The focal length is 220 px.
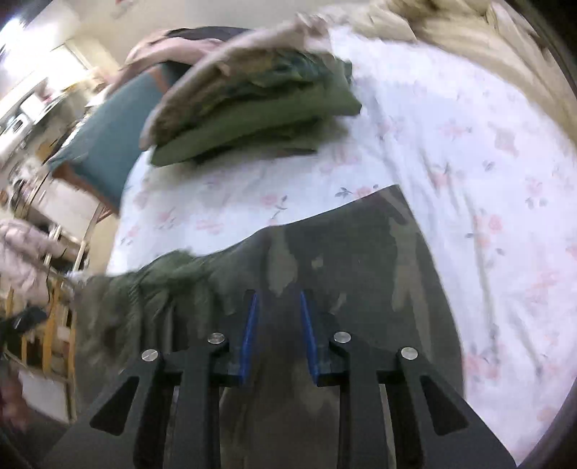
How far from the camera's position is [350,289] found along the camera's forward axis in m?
0.177

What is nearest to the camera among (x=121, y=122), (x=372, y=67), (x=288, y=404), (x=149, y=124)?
(x=288, y=404)

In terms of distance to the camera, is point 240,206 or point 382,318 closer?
point 382,318

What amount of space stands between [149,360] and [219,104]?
0.290m

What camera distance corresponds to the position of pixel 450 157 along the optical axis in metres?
0.188

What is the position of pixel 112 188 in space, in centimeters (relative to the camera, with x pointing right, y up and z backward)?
(-38.4, 12.1, -39.6)

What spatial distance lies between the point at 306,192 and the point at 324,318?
0.178 meters

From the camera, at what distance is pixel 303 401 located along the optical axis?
0.147 metres

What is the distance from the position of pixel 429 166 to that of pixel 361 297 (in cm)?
16.5

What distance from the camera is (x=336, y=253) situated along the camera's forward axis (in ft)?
0.655

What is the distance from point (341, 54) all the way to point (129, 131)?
0.601m

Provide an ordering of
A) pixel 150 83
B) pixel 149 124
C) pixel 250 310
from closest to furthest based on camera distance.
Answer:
pixel 250 310 < pixel 149 124 < pixel 150 83

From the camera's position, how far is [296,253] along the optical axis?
21.5cm

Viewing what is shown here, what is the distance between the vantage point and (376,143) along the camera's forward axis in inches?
9.41

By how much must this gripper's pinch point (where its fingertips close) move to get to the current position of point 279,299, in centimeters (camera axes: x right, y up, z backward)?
(-0.1, -1.7, -6.8)

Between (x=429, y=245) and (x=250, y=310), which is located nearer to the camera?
(x=250, y=310)

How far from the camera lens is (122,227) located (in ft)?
1.264

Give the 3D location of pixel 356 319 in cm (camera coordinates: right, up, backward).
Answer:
(6.2, -6.4, -16.4)

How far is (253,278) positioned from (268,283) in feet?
0.059

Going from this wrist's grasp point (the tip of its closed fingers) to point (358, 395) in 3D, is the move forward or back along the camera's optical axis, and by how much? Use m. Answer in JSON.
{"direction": "back", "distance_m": 0.079}

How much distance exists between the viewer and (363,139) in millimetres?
250

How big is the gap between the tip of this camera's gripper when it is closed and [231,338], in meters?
0.051

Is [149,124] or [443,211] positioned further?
[149,124]

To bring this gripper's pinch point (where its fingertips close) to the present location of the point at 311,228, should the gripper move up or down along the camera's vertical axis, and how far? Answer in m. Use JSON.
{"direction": "up", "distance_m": 0.048}

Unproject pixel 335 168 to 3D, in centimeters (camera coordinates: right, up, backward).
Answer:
(6.6, 8.6, -24.9)

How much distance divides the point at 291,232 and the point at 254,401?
168 mm

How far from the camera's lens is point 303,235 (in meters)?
0.222
